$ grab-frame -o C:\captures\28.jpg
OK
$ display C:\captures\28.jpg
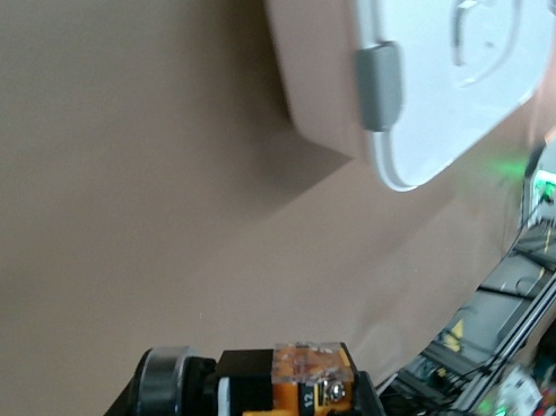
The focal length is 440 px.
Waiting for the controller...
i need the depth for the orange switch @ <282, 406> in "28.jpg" 12.1 centimeters
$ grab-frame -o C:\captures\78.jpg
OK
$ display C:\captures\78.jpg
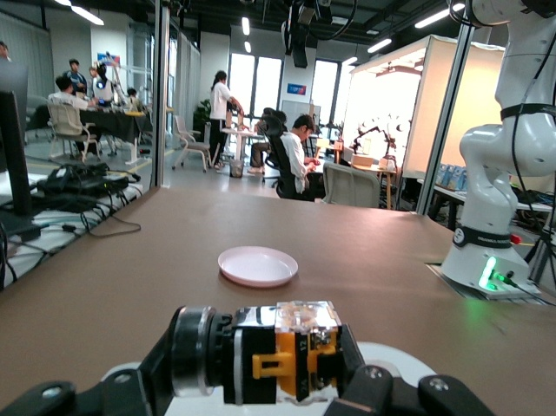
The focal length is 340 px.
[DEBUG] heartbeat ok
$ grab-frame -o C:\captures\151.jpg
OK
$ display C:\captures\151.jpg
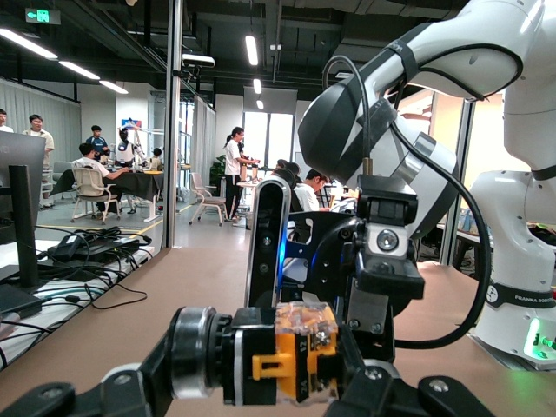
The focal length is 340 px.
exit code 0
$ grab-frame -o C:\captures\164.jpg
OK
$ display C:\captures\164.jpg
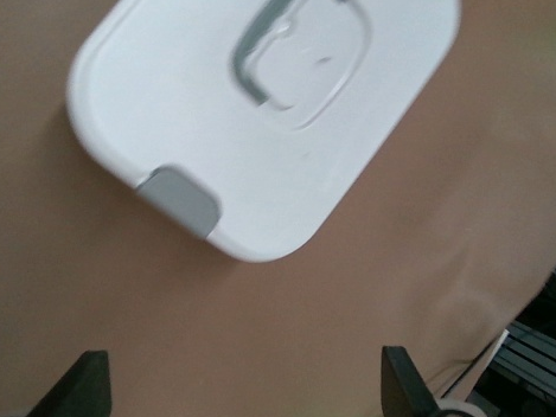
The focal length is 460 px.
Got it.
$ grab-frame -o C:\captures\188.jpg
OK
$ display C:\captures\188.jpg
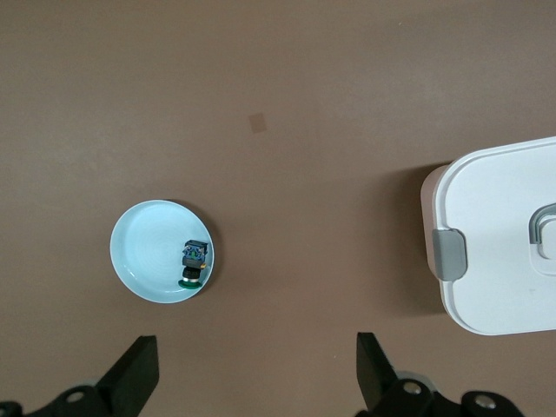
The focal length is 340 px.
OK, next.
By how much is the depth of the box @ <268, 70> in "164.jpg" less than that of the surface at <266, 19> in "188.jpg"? 17.3 centimeters
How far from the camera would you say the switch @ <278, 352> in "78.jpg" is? 12.3 centimeters
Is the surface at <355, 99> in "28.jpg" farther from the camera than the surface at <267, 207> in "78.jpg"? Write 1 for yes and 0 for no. 0
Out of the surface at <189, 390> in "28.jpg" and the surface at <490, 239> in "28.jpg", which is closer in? the surface at <189, 390> in "28.jpg"
